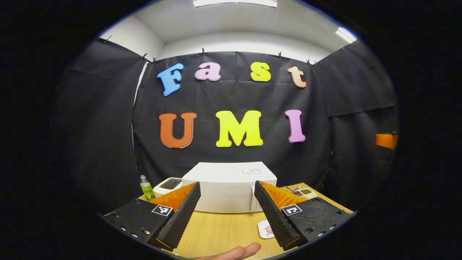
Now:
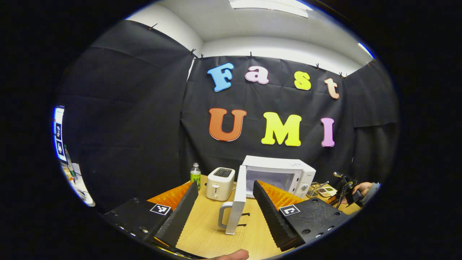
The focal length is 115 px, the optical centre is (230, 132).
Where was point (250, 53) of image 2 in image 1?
[202, 50]
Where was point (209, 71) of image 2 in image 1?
[159, 75]
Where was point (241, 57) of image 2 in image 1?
[192, 55]
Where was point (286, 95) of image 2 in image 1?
[241, 89]
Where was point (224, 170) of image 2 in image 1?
[175, 180]
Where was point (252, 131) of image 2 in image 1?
[205, 134]
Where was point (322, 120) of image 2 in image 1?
[286, 112]
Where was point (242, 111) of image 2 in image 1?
[191, 114]
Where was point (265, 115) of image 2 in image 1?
[218, 114]
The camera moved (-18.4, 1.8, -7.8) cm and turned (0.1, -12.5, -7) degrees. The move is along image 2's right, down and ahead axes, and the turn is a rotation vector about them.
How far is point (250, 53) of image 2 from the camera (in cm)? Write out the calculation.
Same point in image 1: (202, 50)
Lens distortion: too large to triangulate
Depth ≈ 94.8 cm
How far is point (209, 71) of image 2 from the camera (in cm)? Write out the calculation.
Same point in image 1: (159, 75)
Lens distortion: too large to triangulate
Depth ≈ 100.0 cm
